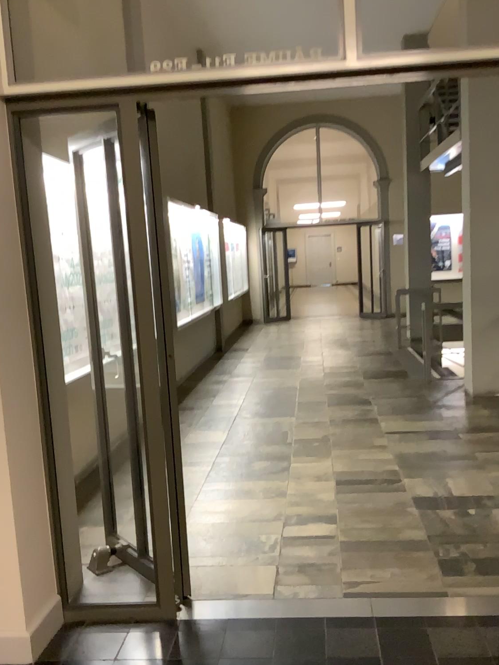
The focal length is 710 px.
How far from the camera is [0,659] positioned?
8.73 feet

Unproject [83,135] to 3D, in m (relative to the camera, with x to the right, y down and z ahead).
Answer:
(-0.81, -0.96, 3.50)

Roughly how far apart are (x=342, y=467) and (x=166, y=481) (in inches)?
80.6

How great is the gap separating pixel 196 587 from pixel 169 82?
2.16 metres

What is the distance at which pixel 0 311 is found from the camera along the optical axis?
2.65m

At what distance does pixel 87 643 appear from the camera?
2762mm

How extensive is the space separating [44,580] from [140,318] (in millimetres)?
1123

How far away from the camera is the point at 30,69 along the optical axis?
279 cm

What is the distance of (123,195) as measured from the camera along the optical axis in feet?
9.01

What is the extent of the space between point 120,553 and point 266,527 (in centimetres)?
83

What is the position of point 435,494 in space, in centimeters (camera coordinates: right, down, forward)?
(111, 97, 418)

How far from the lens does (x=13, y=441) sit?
267 cm

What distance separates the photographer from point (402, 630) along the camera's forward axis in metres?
2.71

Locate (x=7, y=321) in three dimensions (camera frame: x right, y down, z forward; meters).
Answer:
(-0.91, -0.04, 2.69)

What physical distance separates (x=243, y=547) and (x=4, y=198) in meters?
2.07

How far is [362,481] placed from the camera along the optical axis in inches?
177

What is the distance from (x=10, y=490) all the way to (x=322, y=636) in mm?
1312

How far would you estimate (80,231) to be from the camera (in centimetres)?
340
